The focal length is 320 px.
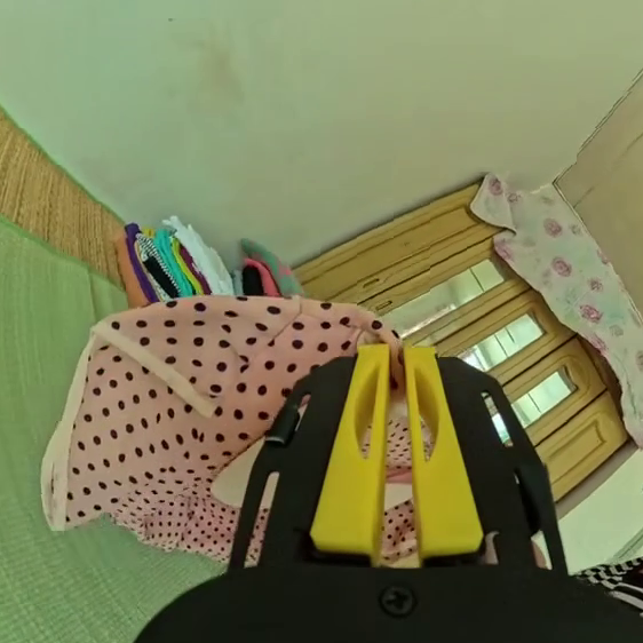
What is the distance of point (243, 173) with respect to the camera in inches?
59.39

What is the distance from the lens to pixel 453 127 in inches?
68.74

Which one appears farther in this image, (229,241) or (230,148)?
(229,241)

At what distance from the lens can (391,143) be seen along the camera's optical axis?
5.682ft

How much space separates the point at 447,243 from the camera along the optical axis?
2406 millimetres

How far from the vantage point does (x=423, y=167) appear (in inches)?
80.79

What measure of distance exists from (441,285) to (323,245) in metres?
0.974

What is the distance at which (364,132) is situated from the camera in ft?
5.188

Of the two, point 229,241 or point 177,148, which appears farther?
point 229,241

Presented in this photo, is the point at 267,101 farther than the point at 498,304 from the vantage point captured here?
No

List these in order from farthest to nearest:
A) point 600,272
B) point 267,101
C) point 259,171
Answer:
point 600,272 > point 259,171 > point 267,101

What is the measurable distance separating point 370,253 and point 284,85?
1577mm

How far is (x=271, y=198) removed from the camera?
1.766m

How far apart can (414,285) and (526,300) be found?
935mm

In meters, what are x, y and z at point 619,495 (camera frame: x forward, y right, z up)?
(1.641, 2.433, -1.443)

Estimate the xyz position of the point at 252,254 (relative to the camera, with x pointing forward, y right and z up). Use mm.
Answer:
(2035, -443, 420)

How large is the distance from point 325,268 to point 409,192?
0.884m

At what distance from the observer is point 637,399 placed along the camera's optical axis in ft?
5.454

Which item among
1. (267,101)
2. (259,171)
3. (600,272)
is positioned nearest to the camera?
(267,101)

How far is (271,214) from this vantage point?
74.51 inches

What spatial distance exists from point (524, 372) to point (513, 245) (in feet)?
3.431

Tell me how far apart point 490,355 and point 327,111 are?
2025mm

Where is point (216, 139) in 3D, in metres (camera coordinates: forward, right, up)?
(1.261, -0.476, 0.772)
